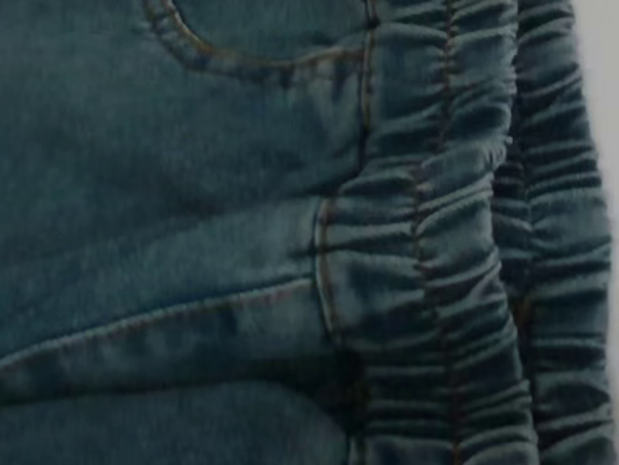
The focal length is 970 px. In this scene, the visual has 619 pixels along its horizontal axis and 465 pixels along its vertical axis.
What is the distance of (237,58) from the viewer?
30.4cm

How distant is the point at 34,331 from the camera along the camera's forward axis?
0.28 m

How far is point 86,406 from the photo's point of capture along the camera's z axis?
0.27 meters

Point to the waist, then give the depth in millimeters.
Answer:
[476, 276], 233 millimeters

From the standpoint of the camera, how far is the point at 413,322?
23.8cm

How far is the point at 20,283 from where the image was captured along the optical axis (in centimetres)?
28.3

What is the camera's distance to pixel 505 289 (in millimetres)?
248

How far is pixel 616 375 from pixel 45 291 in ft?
0.51

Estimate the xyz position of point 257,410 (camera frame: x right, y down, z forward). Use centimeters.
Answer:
(-1.4, 4.6, 25.4)

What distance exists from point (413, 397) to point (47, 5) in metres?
0.20

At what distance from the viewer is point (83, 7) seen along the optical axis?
1.102ft

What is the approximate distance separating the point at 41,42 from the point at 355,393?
175 mm

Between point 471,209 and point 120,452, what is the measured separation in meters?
0.11

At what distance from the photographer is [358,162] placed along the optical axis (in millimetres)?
269

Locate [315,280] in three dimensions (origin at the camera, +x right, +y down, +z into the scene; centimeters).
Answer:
(0.1, 1.2, 24.5)
